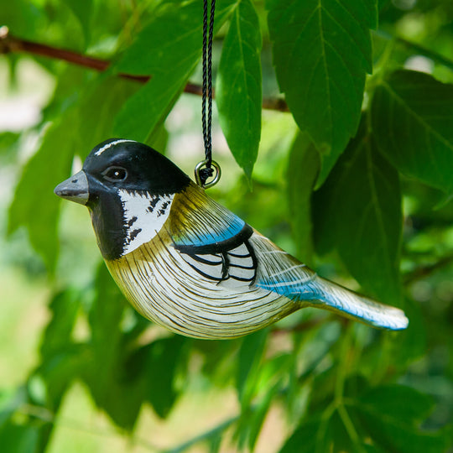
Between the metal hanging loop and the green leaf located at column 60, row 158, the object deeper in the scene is the green leaf.
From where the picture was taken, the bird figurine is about 0.216m away.
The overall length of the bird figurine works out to 0.095m.
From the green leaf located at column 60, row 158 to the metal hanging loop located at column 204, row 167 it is 0.120m.
